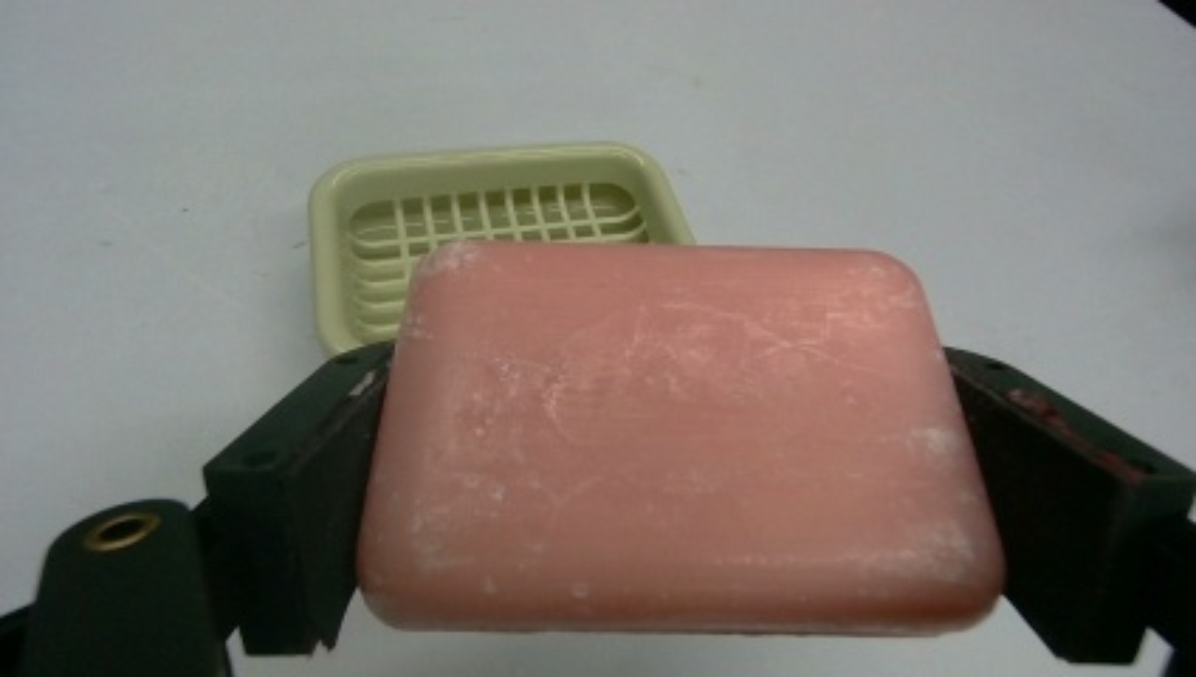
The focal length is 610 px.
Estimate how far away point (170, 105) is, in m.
0.248
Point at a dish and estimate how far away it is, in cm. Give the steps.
Position in the image: (495, 224)
Endpoints: (314, 268), (653, 160)
Size in the image = sqrt((653 - 314)^2 + (268 - 160)^2) = 356 px
Real size: about 12.3 cm
Depth = focal length * real size / size in the image = 610 * 12.3 / 356 = 21.1 cm
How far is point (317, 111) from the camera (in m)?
0.260
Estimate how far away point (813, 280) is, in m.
0.084
